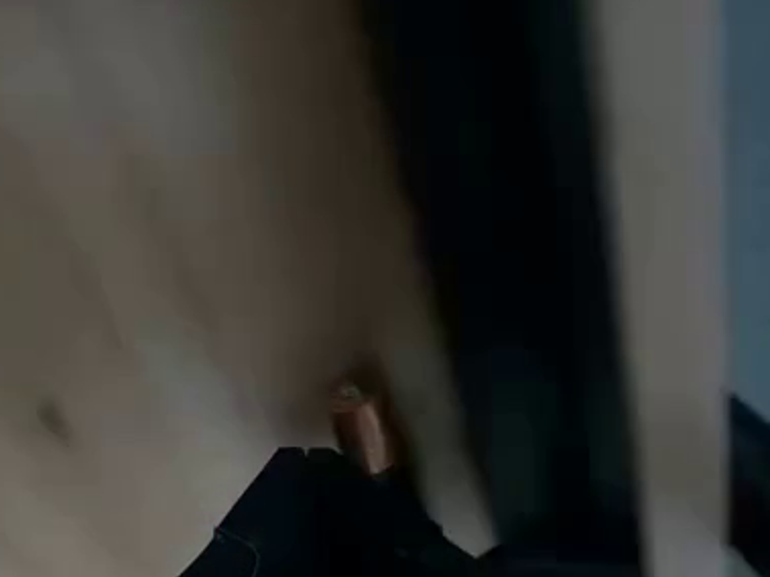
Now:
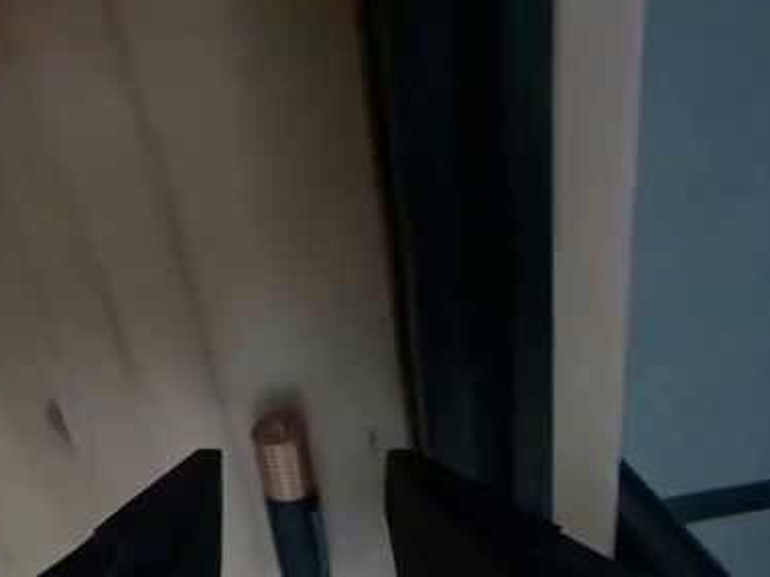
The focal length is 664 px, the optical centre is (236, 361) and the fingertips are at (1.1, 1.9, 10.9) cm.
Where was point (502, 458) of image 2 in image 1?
[571, 428]
